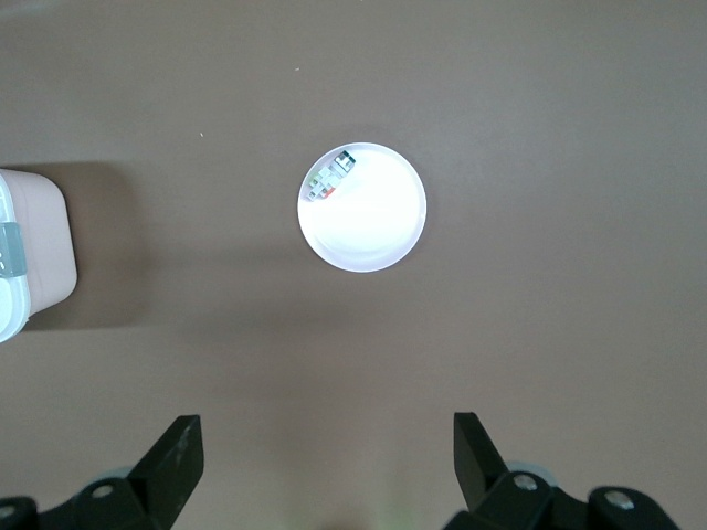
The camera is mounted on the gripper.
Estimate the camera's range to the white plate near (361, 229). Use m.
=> 0.632
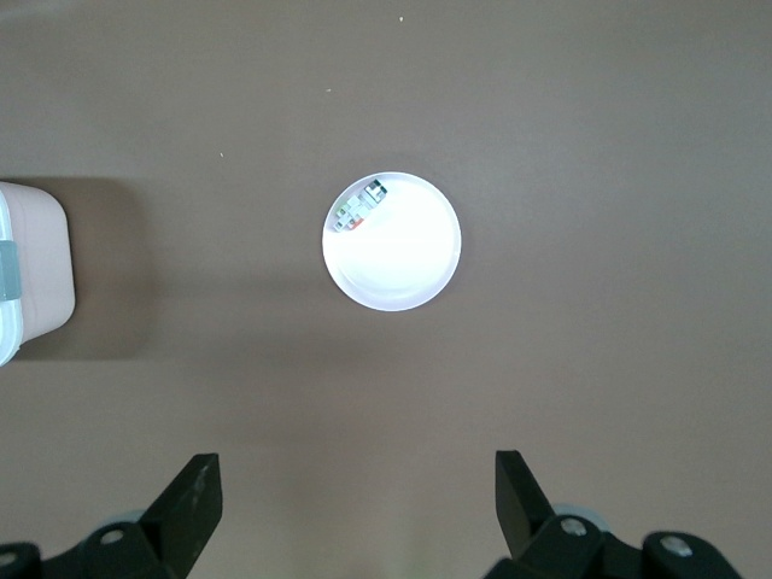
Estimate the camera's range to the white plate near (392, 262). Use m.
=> 0.640
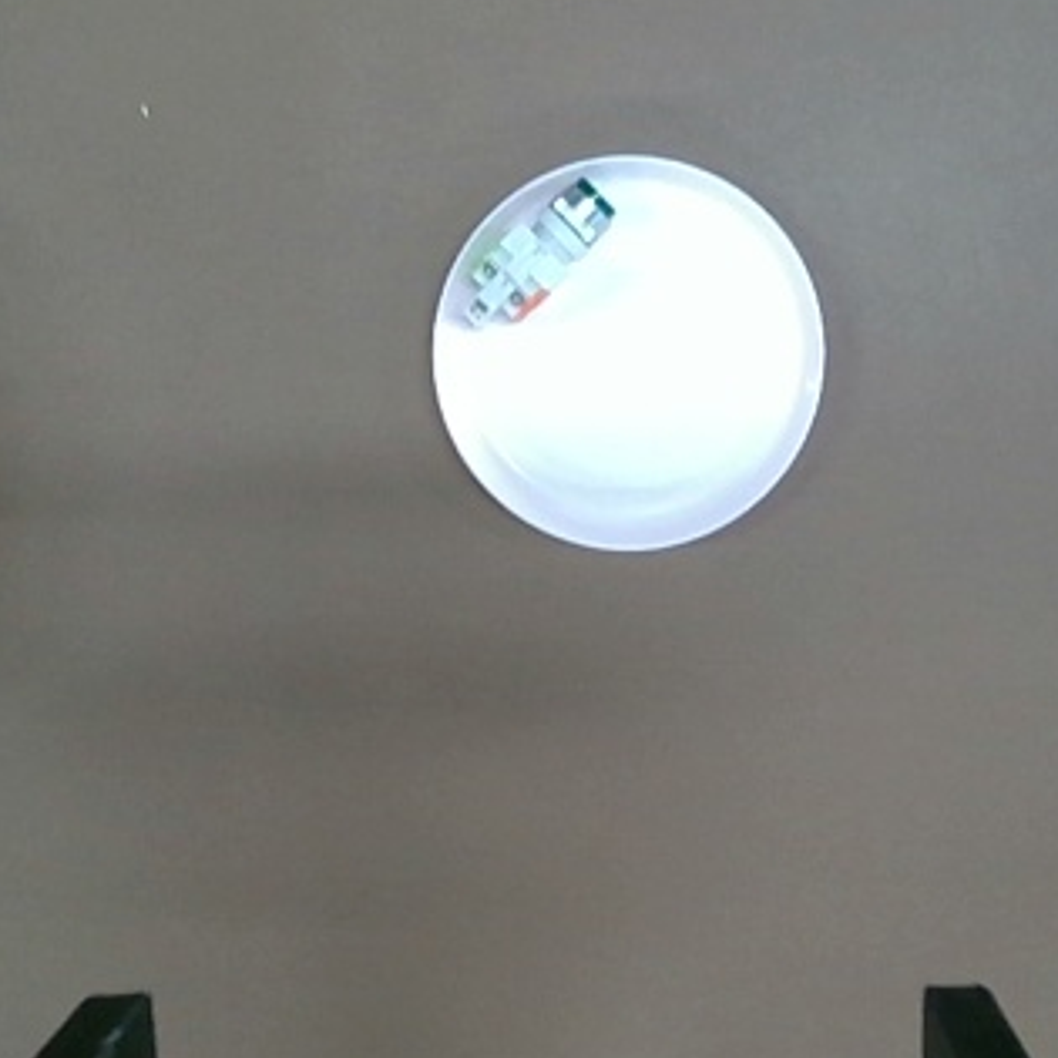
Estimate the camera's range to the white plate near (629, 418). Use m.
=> 0.632
